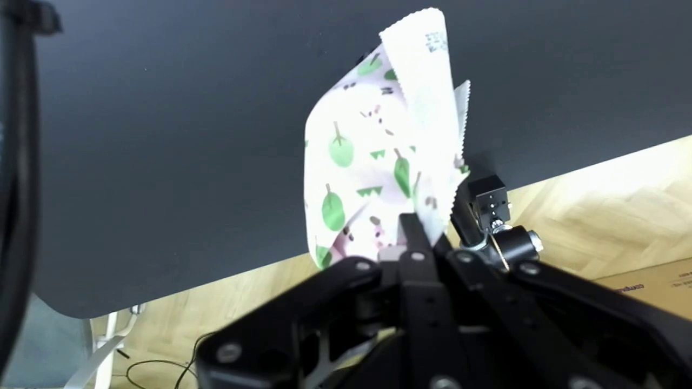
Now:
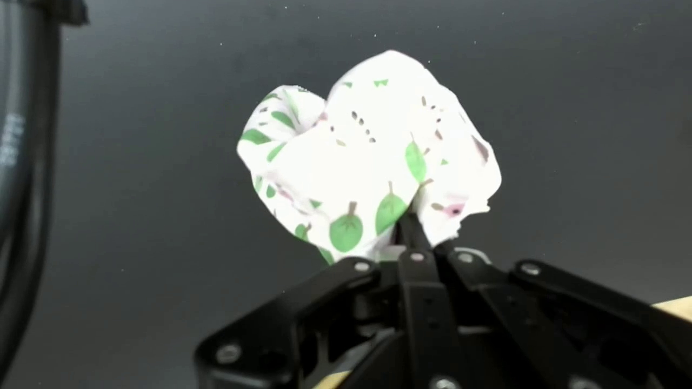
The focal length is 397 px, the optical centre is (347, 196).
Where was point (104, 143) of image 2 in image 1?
[187, 68]
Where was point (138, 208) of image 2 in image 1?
[220, 116]
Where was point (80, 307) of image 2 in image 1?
[192, 195]
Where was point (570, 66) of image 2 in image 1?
out of view
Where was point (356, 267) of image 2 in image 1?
on the gripper
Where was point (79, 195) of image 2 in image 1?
[177, 111]
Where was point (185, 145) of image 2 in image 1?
[247, 60]
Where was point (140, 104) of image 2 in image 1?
[209, 31]
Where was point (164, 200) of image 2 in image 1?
[238, 107]
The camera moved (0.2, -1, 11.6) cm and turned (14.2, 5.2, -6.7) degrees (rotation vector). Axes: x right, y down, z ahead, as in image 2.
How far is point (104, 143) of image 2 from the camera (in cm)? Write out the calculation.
In image 1: (187, 68)
Lens distortion: small
Without the rotation = (187, 68) rotated by (-14.2, -5.2, 6.7) degrees = (164, 148)
Parallax in x = 164 - 104 = 60 px
Pixels from centre = 164 - 347 = -183 px
Depth = (focal length * move right - pixels from centre * move ahead) / parallax = (397 * 0.2 - (-183) * 11.6) / 60 = (79.4 - (-2122.8)) / 60 = 2202.2 / 60 = 36.7 cm
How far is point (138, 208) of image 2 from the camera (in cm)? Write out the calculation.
In image 1: (220, 116)
Lens distortion: small
Without the rotation = (220, 116) rotated by (-14.2, -5.2, 6.7) degrees = (187, 198)
Parallax in x = 187 - 138 = 49 px
Pixels from centre = 187 - 347 = -160 px
Depth = (focal length * move right - pixels from centre * move ahead) / parallax = (397 * 0.2 - (-160) * 11.6) / 49 = (79.4 - (-1856)) / 49 = 1935.4 / 49 = 39.5 cm
